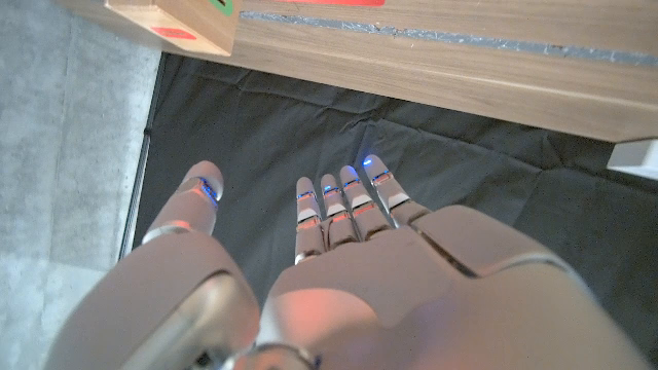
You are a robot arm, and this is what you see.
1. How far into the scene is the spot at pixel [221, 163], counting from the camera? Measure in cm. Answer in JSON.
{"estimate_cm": 74.0}
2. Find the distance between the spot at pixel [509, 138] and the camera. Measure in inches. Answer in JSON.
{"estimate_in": 19.3}
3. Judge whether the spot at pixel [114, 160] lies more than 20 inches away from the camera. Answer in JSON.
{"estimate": true}
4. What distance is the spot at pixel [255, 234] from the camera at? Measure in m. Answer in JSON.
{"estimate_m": 0.737}
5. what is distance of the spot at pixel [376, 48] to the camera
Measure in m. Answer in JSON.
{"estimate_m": 0.338}
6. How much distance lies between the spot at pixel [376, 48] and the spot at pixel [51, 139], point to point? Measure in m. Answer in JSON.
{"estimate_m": 0.891}
